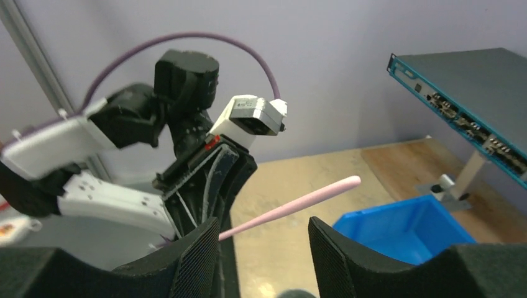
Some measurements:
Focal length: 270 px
if the hand moves 4in straight ahead, does it still fall short of the pink toothbrush
Return a boolean.
=> false
Relative to where the hand is now, is the pink toothbrush left or right?
=> right
